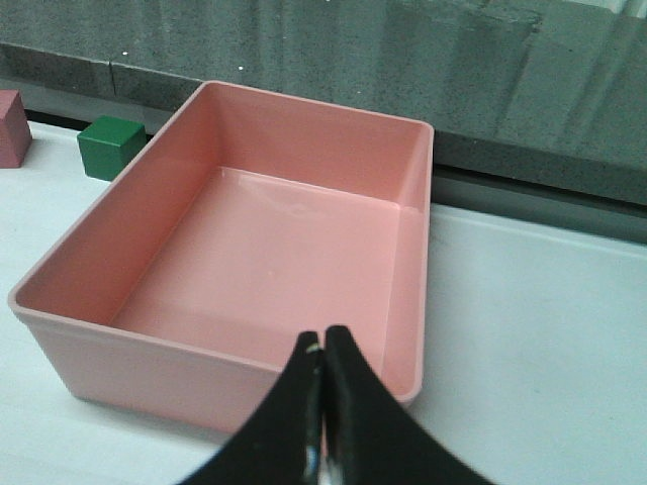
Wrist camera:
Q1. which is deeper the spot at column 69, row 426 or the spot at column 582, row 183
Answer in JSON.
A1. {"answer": "spot at column 582, row 183"}

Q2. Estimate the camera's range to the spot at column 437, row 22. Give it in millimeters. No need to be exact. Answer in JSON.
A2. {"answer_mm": 771}

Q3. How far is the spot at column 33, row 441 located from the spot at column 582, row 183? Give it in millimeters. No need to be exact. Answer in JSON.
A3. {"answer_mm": 529}

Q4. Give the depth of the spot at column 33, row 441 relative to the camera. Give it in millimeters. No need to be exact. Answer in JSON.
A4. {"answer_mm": 325}

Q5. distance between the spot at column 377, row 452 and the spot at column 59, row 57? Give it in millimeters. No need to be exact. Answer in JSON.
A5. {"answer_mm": 588}

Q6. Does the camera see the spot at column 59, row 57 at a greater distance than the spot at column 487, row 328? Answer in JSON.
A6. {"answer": true}

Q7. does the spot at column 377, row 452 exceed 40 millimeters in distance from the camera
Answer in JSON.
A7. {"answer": true}

